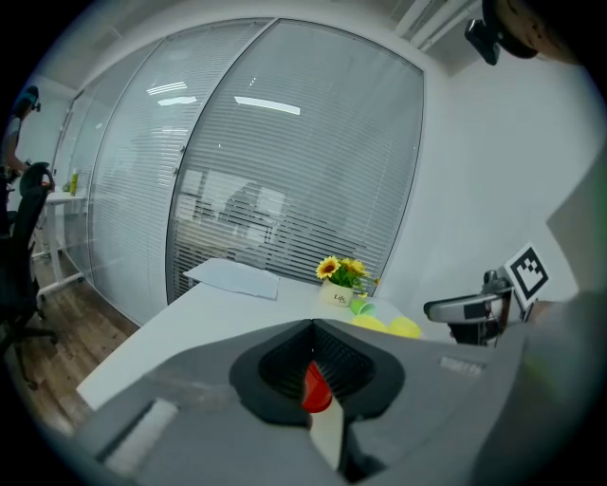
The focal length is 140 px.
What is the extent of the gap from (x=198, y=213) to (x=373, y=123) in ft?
3.02

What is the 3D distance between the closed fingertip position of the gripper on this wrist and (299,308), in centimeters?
33.9

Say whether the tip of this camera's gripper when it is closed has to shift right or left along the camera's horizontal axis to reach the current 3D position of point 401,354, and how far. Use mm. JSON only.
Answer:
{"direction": "right", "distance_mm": 37}

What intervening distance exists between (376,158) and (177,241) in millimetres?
1024

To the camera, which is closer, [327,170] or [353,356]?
[353,356]

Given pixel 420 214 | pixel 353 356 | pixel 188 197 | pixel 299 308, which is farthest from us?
pixel 420 214

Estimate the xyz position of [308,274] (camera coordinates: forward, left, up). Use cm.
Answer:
(64.1, -1.4, -13.5)

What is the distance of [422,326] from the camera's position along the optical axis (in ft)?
1.85

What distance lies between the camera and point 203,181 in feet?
1.70

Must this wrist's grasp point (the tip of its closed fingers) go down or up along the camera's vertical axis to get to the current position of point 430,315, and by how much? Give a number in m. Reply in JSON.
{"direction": "down", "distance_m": 0.045}

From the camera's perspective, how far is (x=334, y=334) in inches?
3.08

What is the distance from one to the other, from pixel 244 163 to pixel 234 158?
2.06 inches

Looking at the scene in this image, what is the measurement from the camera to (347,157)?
1.835ft

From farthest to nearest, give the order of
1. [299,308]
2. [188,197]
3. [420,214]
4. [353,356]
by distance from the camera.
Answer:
[420,214] → [188,197] → [299,308] → [353,356]

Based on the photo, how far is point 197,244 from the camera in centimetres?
57.0

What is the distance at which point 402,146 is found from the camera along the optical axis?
0.56 metres

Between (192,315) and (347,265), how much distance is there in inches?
19.28

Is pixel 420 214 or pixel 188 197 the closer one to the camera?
pixel 188 197

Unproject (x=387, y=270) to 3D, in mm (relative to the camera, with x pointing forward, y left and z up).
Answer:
(640, -401, -121)

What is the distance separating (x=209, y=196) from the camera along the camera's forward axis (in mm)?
535

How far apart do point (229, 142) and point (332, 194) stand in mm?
502

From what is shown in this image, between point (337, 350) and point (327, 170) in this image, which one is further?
point (327, 170)

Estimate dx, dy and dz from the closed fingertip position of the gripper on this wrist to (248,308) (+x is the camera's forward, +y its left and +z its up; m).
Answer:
(0.232, 0.158, -0.111)

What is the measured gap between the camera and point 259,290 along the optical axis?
0.43m

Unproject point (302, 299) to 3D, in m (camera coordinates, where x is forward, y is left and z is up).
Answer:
(0.472, 0.012, -0.186)

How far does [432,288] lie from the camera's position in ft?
1.95

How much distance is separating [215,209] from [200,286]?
35.3cm
